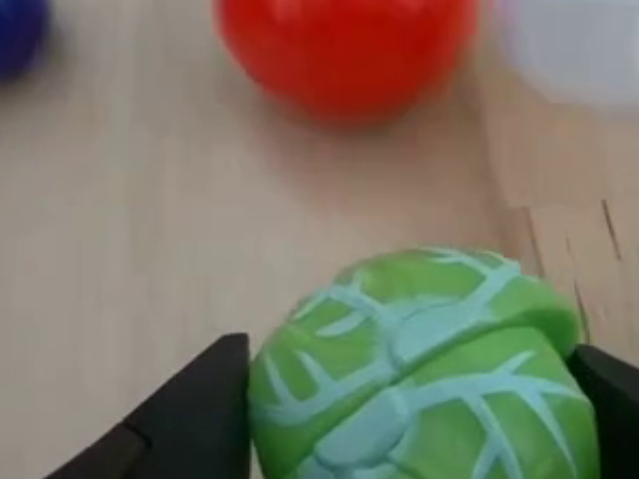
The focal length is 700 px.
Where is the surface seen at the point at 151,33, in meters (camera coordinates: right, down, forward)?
(-0.041, -0.051, 0.177)

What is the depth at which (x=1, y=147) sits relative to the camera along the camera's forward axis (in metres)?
0.166

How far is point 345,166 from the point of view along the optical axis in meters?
0.156

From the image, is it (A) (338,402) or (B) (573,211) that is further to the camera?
(B) (573,211)

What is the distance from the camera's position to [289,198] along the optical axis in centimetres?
15.5

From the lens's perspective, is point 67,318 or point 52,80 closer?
point 67,318

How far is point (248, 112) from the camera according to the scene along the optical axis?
0.165m

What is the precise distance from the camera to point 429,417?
0.257 ft

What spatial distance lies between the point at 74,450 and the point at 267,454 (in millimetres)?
65

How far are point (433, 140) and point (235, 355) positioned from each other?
0.079 m

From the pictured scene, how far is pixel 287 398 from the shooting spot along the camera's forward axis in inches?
3.40

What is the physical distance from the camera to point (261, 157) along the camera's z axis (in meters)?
0.159

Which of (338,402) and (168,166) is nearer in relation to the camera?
(338,402)

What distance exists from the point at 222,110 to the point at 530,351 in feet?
0.339

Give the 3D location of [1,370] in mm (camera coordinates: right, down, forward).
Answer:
(-64, 27, 144)

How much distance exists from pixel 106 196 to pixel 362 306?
0.291 feet

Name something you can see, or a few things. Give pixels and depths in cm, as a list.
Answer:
- pale green cabbage (418, 430): 7.8 cm

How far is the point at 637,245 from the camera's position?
144 mm
